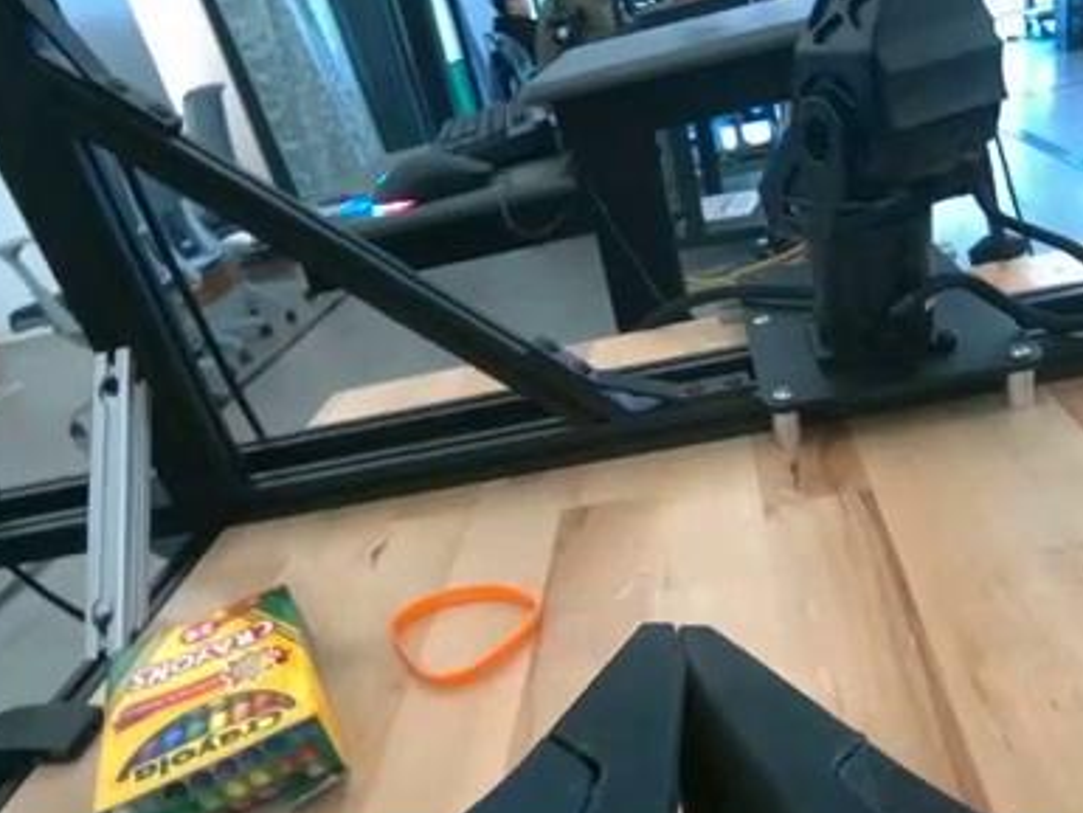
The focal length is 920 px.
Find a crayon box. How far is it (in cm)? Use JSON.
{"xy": [220, 749], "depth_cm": 28.9}
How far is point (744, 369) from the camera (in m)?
0.485
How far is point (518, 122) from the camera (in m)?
0.983
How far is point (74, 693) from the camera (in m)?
0.383
